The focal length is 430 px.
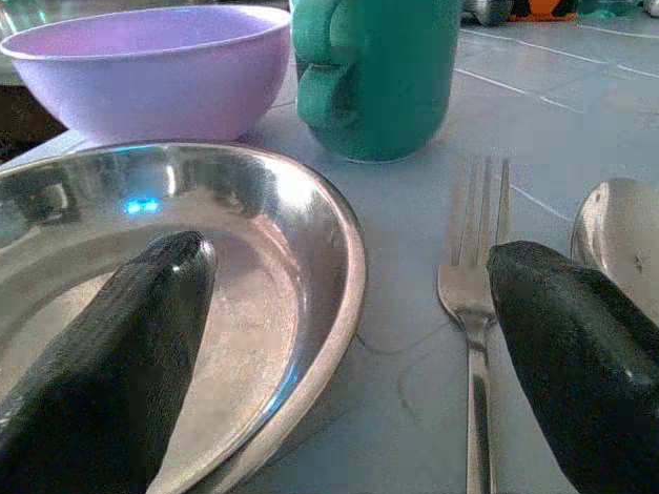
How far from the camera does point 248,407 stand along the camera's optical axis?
0.114 m

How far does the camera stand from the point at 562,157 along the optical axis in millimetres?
224

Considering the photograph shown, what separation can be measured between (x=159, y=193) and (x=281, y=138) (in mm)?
98

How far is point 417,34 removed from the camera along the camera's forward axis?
169mm

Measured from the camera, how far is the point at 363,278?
11.3cm

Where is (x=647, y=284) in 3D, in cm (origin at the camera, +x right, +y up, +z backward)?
(9.9, -1.2, -13.2)

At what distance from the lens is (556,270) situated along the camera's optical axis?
0.250 feet

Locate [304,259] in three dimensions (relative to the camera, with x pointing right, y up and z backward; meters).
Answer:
(-0.009, -0.004, -0.147)

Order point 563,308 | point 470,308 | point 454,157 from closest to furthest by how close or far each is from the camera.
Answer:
point 563,308 → point 470,308 → point 454,157

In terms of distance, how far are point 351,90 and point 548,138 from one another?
0.442ft

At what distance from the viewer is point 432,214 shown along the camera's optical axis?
18.0 centimetres

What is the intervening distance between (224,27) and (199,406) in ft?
0.839

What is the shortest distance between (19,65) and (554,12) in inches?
21.81

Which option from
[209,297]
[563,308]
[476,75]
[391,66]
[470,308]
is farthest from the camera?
[476,75]

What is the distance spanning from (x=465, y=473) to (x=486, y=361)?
0.033 meters

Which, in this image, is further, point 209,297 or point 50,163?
point 50,163

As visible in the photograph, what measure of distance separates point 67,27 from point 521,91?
0.302m

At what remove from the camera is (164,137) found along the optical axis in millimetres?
188

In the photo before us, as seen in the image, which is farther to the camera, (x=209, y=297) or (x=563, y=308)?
(x=209, y=297)

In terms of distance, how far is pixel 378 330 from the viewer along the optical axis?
0.130 meters

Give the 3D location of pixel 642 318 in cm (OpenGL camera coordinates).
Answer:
(4.7, -1.1, -6.3)

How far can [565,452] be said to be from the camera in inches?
2.73
